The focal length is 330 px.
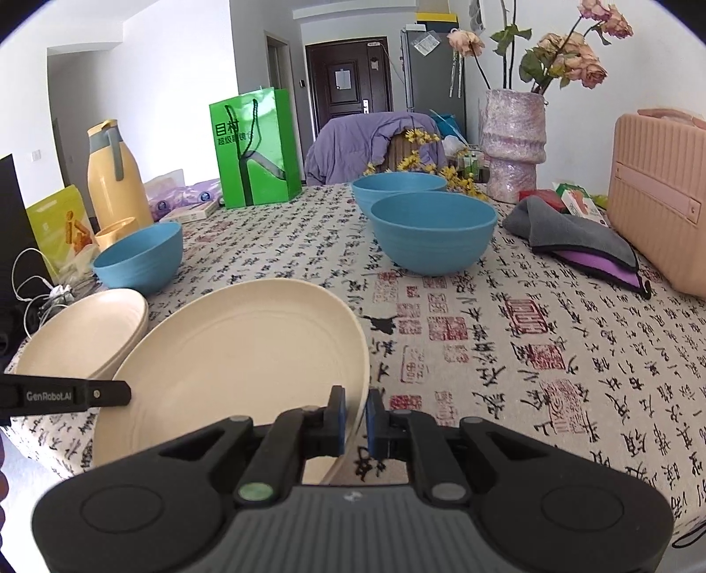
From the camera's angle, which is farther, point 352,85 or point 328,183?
point 352,85

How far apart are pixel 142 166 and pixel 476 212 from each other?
358.8 cm

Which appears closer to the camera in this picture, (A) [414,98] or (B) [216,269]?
(B) [216,269]

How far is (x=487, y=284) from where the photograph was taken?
33.5 cm

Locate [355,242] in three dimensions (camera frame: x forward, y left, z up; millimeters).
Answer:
(453, -2, 107)

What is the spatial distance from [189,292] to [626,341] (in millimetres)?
499

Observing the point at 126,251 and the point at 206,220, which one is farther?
the point at 206,220

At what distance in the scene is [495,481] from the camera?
0.058m

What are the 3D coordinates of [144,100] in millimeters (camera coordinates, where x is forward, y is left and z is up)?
(2197, 2070, 2161)

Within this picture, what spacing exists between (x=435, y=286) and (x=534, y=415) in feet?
0.593

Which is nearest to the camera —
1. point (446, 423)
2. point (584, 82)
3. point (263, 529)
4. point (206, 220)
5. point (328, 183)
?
point (263, 529)

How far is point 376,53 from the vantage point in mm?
3467

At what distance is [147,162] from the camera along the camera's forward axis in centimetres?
261.0

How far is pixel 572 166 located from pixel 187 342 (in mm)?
1183

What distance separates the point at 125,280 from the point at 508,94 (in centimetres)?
68.7

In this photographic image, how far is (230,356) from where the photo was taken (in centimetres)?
20.7

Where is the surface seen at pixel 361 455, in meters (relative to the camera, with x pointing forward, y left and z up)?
(0.187, -0.005, -0.083)

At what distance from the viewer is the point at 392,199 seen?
0.390m

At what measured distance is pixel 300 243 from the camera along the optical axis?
47.0cm

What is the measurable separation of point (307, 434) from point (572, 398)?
0.670ft

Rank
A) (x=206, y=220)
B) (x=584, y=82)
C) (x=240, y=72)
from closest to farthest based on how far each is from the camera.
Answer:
(x=584, y=82), (x=206, y=220), (x=240, y=72)

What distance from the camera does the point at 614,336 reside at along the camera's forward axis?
24.3 centimetres

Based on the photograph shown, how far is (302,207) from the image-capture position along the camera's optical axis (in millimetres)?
630
